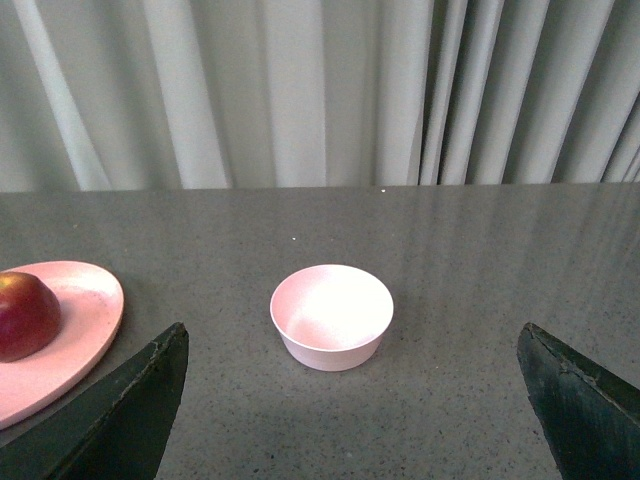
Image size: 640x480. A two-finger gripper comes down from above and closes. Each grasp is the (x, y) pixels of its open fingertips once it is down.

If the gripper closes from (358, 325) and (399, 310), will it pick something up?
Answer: Yes

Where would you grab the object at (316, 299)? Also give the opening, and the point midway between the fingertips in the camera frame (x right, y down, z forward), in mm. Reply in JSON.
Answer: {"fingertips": [[352, 325], [407, 312]], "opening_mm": 63, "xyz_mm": [63, 78, 416]}

